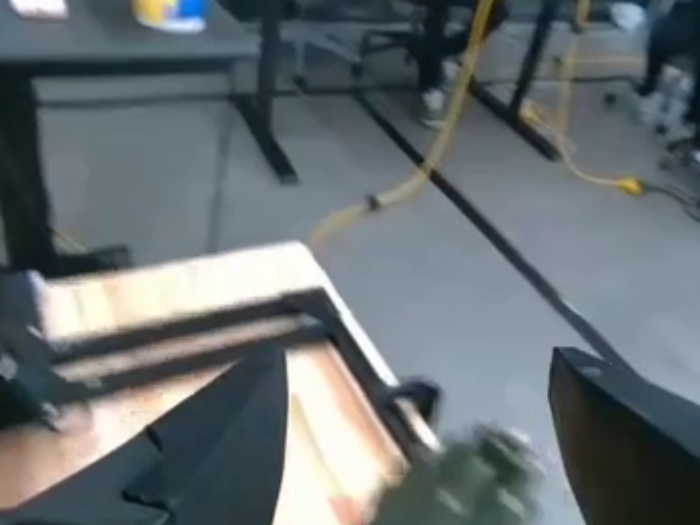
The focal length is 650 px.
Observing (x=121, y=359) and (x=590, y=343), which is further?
(x=590, y=343)

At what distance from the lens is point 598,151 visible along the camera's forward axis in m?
3.345

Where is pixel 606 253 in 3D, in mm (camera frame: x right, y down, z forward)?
(1053, -37, 2634)

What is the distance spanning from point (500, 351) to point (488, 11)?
1.409m

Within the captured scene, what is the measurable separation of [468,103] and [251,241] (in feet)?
5.990

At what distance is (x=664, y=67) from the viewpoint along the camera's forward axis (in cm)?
339.2

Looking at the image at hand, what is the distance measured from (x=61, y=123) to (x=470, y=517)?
2861 mm

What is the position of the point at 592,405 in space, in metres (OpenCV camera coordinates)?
(0.033, 0.019, 0.087)

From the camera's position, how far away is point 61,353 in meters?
0.690

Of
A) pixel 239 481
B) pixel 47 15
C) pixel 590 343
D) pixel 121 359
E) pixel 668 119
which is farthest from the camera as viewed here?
pixel 668 119

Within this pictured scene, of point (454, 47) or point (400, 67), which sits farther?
point (400, 67)

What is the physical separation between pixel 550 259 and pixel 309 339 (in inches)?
76.59

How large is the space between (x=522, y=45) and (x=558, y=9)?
1.226m

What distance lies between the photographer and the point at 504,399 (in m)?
1.921

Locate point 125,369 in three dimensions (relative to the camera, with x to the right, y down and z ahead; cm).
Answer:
(-23.9, 11.4, 69.9)

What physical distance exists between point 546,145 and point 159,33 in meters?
2.581

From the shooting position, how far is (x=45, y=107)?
2.810m

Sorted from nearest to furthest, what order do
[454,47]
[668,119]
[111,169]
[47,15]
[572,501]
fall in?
[47,15] < [572,501] < [111,169] < [454,47] < [668,119]

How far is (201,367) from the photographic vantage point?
72.0 centimetres

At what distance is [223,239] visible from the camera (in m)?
2.301

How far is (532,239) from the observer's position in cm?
262.4

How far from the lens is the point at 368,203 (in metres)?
2.639

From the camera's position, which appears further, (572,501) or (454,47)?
(454,47)
